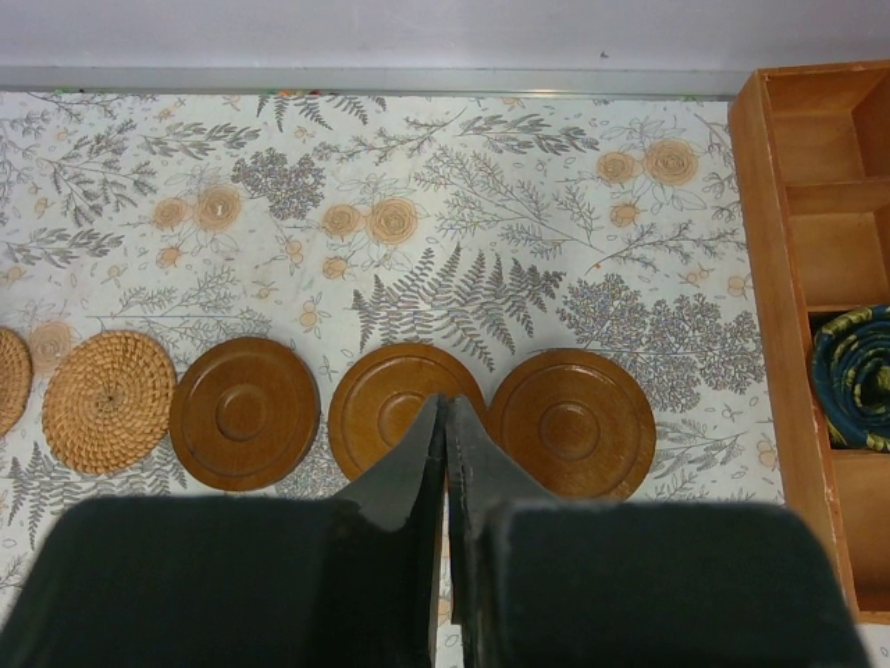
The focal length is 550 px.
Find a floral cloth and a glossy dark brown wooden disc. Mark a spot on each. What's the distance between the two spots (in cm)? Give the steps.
Floral cloth: at (498, 230), depth: about 40.9 cm
Glossy dark brown wooden disc: at (245, 402), depth: about 39.1 cm
Gap in the image plane: about 22.3 cm
Depth gap = 40.9 - 39.1 = 1.8 cm
Straight-line distance = sqrt(gap in the image plane^2 + depth gap^2) = sqrt(22.3^2 + 1.8^2) = 22.4 cm
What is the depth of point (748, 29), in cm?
39.2
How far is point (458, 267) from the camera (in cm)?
40.5
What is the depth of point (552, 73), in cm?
43.7
